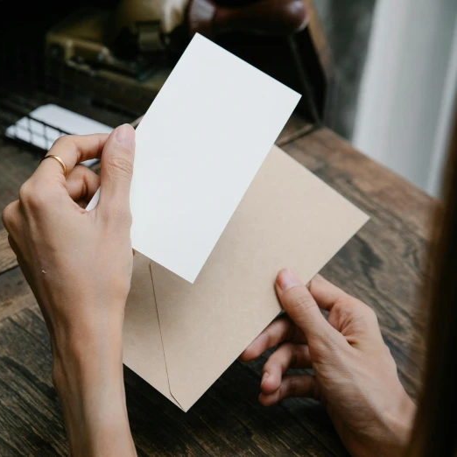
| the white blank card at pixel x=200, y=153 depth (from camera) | 68.2 cm |
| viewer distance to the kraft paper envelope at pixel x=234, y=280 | 70.7 cm |
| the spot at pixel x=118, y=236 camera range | 63.6 cm |
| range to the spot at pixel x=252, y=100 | 69.0 cm |
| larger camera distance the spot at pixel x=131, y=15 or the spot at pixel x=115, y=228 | the spot at pixel x=131, y=15 |
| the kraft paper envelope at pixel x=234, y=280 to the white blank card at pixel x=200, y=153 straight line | 9.2 cm |
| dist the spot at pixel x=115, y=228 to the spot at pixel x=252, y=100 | 13.6 cm |
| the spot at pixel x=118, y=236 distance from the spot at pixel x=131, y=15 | 39.9 cm |
